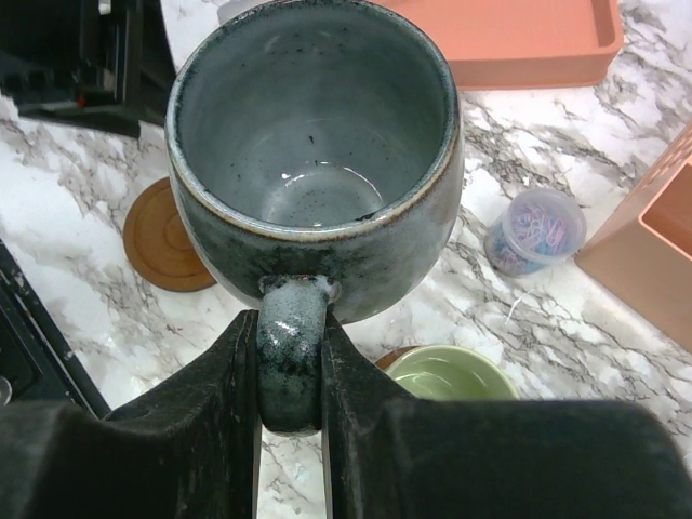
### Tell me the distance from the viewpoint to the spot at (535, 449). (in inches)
1.3 in.

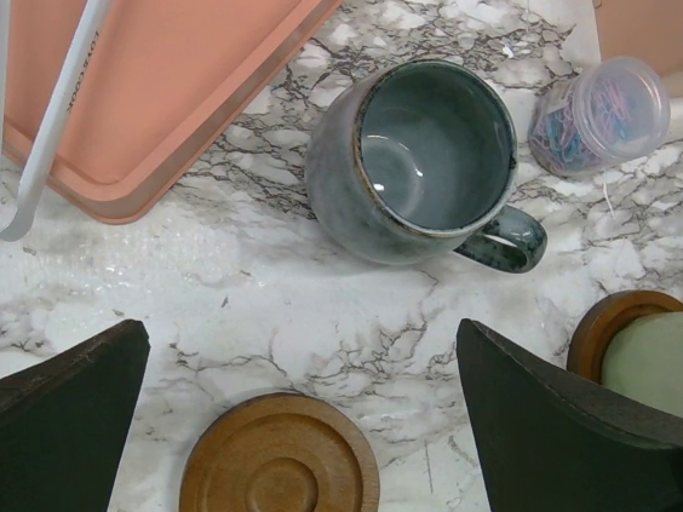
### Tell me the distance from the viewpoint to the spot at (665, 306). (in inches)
13.8 in.

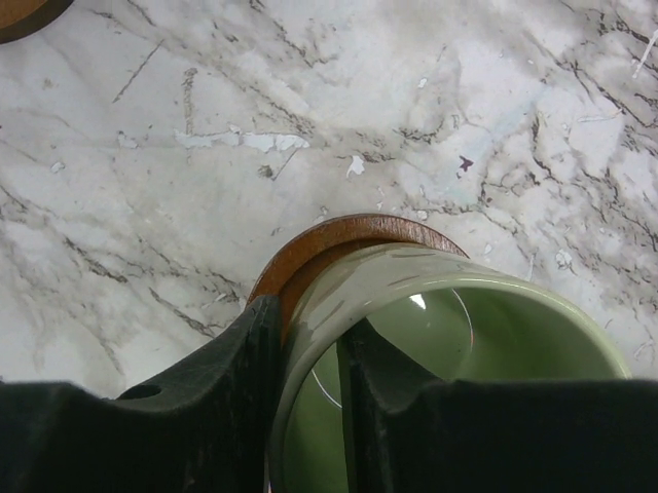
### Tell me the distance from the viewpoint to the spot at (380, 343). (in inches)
3.9 in.

